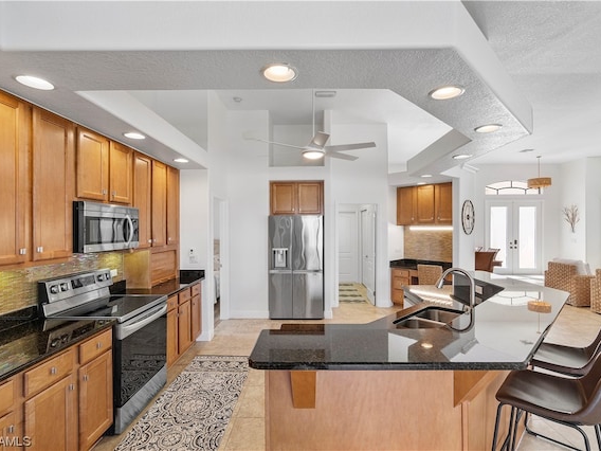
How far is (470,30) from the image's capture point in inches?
61.2

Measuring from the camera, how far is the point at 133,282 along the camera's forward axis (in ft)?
11.4

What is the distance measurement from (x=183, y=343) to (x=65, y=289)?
1498 millimetres

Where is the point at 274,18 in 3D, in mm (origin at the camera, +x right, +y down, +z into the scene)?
(-110, -878, 1376)

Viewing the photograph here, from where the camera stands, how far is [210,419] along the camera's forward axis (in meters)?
2.56

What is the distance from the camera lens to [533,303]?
2.61 metres

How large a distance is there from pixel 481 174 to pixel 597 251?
3.05 m

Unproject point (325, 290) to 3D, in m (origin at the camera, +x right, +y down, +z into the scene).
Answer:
(0.41, 1.06, 5.29)

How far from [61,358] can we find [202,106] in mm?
3341

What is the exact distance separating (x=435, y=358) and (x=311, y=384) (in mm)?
582

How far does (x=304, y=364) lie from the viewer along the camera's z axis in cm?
142

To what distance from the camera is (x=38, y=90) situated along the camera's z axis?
5.98ft

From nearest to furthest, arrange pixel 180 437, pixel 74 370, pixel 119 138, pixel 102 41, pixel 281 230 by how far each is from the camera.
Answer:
pixel 102 41 < pixel 74 370 < pixel 180 437 < pixel 119 138 < pixel 281 230

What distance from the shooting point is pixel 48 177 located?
7.04ft

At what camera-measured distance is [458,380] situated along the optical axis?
161cm

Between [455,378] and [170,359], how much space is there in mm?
2767

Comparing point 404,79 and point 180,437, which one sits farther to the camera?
point 180,437

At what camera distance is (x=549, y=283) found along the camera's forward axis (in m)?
6.66

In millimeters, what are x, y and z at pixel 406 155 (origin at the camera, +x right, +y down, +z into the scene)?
(2659, -1759, 8110)

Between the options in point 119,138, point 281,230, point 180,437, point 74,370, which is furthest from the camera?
point 281,230

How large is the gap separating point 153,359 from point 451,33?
3112mm

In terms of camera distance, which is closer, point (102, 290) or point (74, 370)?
point (74, 370)
